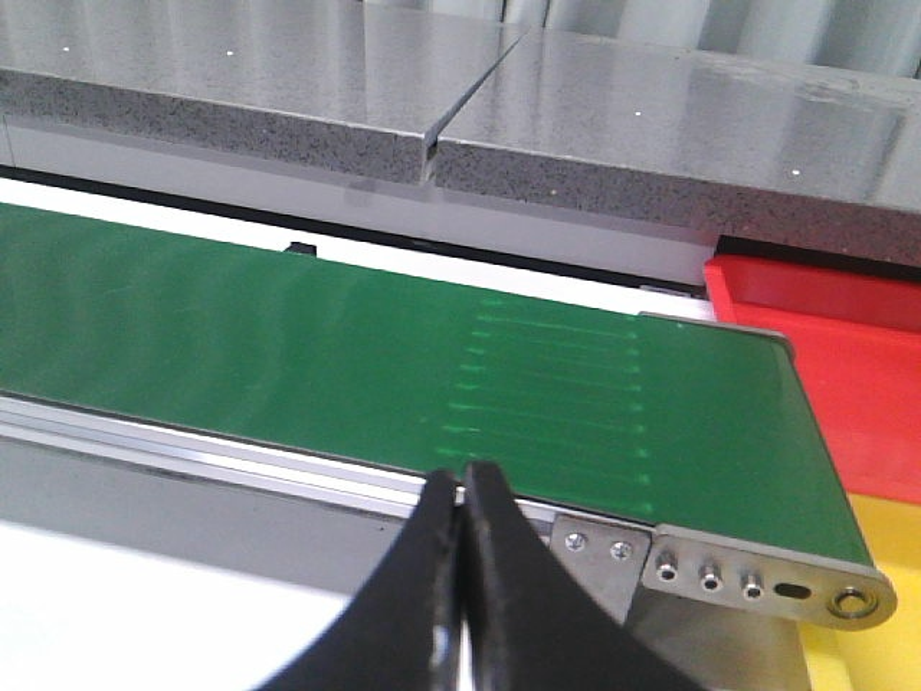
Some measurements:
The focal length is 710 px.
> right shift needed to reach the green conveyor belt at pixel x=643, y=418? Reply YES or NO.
YES
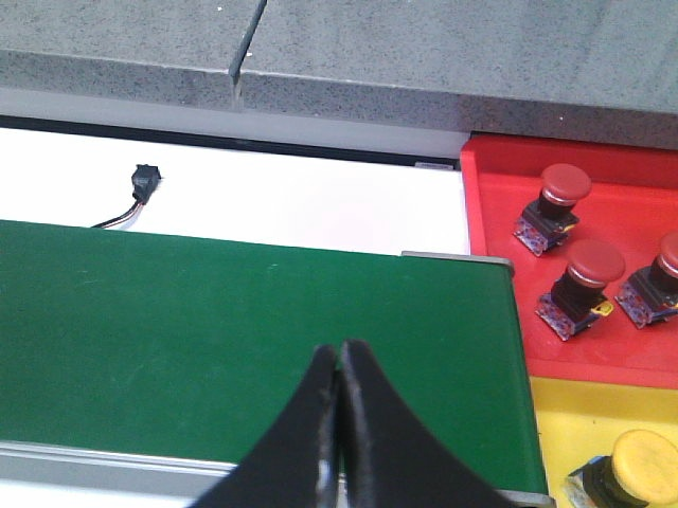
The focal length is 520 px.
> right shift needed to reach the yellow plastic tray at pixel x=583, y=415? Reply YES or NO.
YES
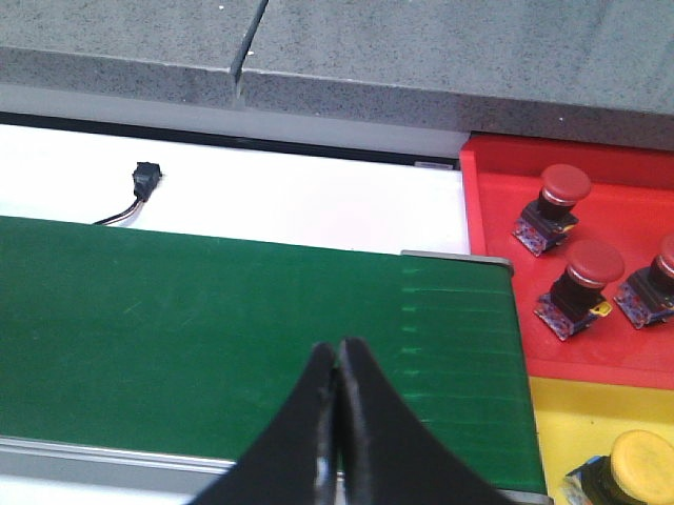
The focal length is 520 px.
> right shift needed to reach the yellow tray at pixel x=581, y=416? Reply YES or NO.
YES
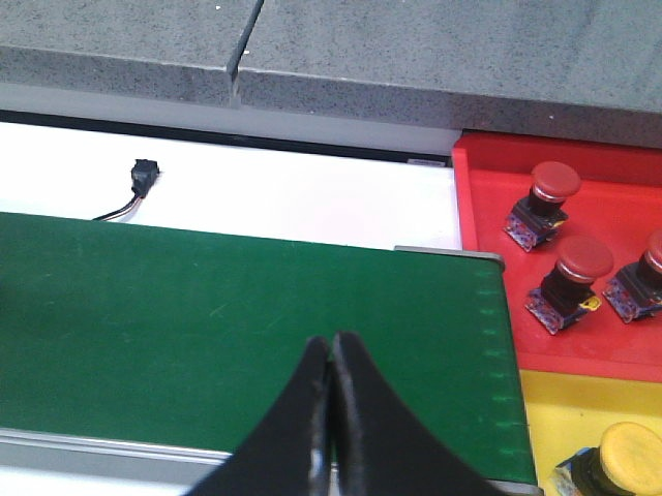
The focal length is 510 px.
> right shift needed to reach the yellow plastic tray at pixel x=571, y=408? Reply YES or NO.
YES
